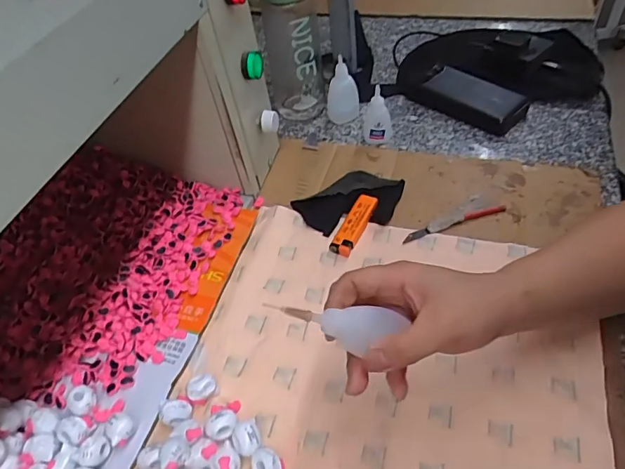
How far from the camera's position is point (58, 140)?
291 mm

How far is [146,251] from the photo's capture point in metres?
0.482

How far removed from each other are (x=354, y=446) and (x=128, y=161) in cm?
40.8

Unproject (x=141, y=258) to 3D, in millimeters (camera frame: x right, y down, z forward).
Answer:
(-176, 24, 476)

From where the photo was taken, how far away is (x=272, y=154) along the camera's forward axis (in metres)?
0.587

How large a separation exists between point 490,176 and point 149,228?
1.263 feet

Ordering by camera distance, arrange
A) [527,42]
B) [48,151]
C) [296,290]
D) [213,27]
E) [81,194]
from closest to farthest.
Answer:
1. [48,151]
2. [213,27]
3. [296,290]
4. [81,194]
5. [527,42]

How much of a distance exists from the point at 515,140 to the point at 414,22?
1.069 feet

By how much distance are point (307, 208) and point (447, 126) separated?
232mm

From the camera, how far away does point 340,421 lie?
374 mm

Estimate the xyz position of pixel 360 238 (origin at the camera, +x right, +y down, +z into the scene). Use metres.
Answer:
(0.050, 0.004, 0.486)

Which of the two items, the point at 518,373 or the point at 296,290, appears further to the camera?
the point at 296,290

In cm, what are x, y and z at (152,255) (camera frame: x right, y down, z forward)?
(-16.5, 2.2, 48.0)

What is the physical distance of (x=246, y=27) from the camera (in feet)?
1.486

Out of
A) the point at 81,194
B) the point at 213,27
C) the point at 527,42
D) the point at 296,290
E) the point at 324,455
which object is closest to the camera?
the point at 324,455

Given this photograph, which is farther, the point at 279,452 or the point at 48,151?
the point at 279,452

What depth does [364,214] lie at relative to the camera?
0.502 meters

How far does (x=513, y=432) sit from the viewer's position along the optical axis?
13.94 inches

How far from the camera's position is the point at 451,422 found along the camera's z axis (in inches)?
14.34

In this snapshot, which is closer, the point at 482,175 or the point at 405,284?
the point at 405,284

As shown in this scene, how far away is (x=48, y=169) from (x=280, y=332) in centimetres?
23.6

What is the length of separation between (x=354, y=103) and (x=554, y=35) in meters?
0.299

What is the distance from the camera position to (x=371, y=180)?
530 millimetres
